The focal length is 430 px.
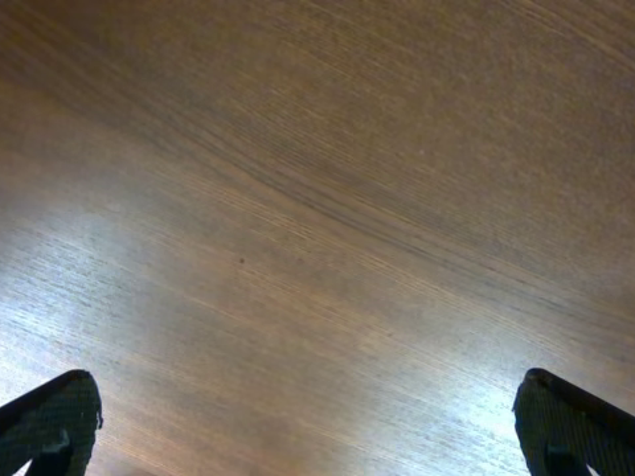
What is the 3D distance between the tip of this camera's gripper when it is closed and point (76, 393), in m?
0.05

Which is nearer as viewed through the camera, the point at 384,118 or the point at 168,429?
the point at 384,118

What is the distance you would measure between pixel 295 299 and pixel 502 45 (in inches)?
8.62

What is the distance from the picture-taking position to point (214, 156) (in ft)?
0.97

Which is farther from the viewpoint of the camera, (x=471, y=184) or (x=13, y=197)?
(x=13, y=197)

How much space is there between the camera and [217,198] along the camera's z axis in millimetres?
306

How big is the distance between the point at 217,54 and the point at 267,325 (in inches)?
7.81

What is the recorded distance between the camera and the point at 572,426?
0.08 meters

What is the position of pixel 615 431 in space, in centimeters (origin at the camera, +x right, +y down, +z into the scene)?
(4.6, 3.0, 6.7)

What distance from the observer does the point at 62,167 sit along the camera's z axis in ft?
1.01

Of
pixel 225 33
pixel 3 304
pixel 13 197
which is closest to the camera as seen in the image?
pixel 225 33

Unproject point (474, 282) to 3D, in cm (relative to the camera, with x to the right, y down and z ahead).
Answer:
(11.3, 3.2, 31.2)

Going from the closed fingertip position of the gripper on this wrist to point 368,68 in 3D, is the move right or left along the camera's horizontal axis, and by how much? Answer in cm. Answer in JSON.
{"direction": "right", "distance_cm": 3.4}

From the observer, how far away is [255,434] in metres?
0.37

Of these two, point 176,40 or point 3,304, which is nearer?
point 176,40

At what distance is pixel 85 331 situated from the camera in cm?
35.2

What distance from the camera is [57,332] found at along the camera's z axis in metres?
0.35

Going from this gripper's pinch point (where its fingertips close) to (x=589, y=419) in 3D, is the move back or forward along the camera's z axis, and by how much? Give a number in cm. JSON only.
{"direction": "back", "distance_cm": 2.3}

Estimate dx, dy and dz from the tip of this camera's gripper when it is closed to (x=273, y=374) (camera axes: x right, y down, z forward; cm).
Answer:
(-3.4, 7.8, 25.6)

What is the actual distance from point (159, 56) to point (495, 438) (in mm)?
388

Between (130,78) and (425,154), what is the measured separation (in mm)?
203

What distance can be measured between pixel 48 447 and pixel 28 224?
11.97 inches

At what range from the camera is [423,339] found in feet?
1.08

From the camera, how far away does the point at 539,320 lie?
12.51 inches

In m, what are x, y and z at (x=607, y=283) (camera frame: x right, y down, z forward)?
(0.206, 0.032, 0.305)

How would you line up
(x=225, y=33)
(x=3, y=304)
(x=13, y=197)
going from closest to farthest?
1. (x=225, y=33)
2. (x=13, y=197)
3. (x=3, y=304)

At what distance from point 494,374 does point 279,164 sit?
231 millimetres
